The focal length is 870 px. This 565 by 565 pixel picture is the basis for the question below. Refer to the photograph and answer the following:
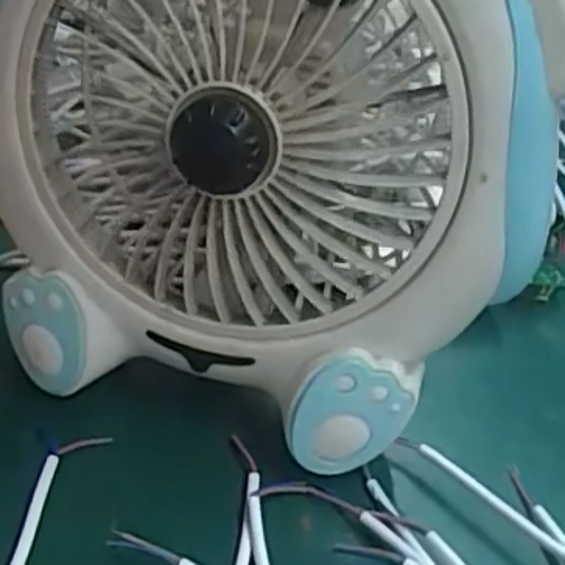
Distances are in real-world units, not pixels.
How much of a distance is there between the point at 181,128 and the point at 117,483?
0.157 m

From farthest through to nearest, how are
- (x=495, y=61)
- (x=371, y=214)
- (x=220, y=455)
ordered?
(x=220, y=455) → (x=371, y=214) → (x=495, y=61)

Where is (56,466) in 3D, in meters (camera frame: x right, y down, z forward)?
(-0.097, 0.078, 0.374)

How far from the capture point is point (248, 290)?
1.252ft

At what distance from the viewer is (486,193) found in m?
0.326

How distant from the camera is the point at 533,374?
1.562 ft

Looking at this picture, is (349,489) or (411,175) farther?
(349,489)

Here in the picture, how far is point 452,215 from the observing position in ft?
1.100

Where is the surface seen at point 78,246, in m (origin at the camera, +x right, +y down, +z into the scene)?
(-0.091, -0.016, 0.384)

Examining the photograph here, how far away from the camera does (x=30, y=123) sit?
1.186ft

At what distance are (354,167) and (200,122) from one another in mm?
62

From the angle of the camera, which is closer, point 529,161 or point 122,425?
point 529,161

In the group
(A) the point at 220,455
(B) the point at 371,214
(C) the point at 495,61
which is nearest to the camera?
(C) the point at 495,61

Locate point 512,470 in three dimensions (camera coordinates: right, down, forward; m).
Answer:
(0.107, 0.087, 0.416)

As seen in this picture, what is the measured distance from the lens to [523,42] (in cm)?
30.6

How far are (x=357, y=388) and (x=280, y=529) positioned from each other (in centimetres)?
6.6

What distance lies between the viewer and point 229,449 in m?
0.396

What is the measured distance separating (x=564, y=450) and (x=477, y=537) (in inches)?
2.95

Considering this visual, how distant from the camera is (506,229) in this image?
0.334m

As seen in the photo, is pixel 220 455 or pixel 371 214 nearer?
pixel 371 214

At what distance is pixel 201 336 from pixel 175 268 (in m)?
0.039

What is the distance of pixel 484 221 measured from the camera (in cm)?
33.1

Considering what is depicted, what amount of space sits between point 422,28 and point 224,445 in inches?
7.99
